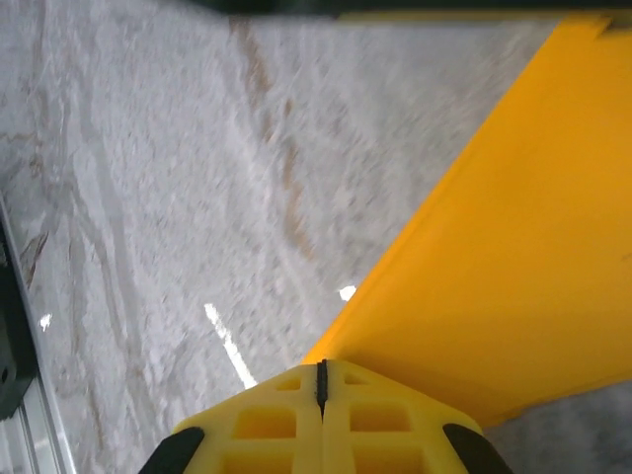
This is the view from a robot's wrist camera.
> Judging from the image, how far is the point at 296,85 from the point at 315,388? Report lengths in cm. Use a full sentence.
The estimated distance from the point at 315,388 to the point at 296,85 is 8 centimeters.
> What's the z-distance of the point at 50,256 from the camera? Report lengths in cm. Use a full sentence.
From the viewpoint of this photo, the point at 50,256 is 21 centimeters away.
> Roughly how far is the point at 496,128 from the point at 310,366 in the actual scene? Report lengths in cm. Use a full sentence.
The distance from the point at 496,128 to the point at 310,366 is 6 centimeters.
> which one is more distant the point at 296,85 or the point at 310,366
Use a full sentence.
Comparing the point at 296,85 with the point at 310,366, the object at greater depth is the point at 296,85.
